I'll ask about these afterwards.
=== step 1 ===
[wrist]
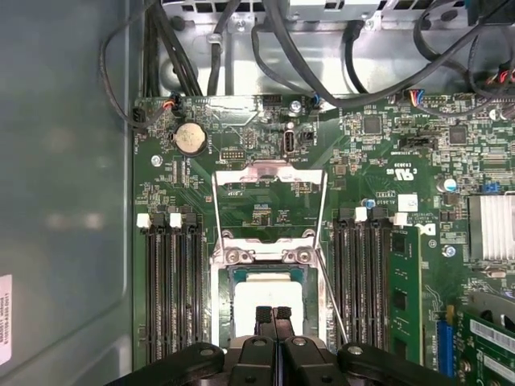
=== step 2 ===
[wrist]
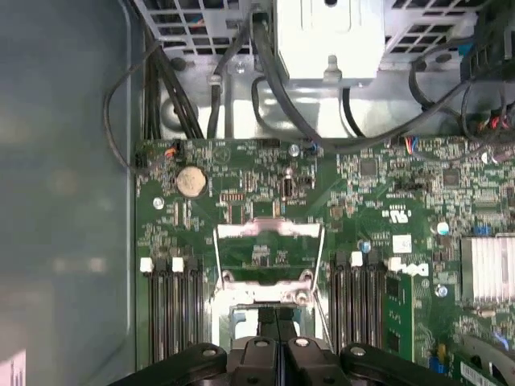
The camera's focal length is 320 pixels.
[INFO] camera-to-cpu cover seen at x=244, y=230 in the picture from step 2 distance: 0.22 m
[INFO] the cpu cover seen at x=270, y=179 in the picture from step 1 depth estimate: 0.21 m
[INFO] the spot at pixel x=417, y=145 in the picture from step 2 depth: 0.22 m
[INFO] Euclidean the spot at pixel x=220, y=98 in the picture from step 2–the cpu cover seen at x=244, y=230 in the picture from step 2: 0.10 m
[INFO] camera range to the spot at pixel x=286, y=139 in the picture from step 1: 0.20 m
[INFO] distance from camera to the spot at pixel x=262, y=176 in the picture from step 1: 0.21 m
